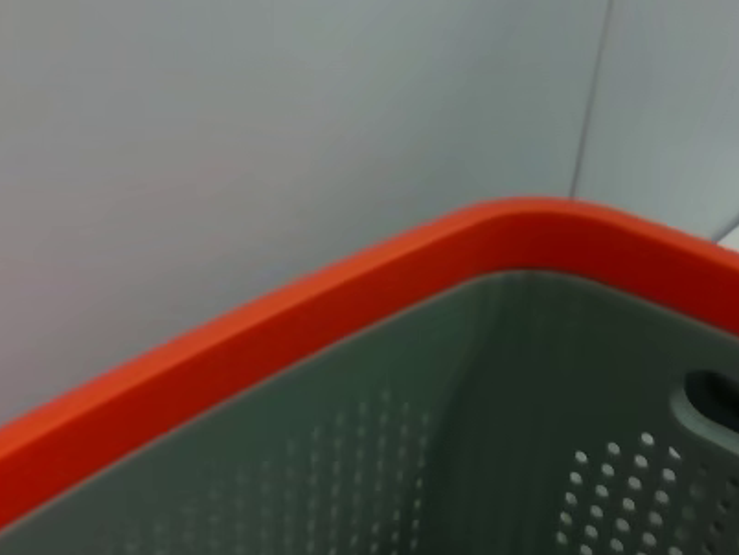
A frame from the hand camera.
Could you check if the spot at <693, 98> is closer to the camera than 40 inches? yes
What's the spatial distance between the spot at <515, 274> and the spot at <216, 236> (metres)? Around 0.101 metres.
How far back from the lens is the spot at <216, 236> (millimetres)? Estimated at 347 millimetres.
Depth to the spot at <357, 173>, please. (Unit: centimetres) It's 39.0 centimetres away.
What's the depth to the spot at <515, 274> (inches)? 14.8 inches, roughly.
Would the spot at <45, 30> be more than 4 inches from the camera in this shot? yes
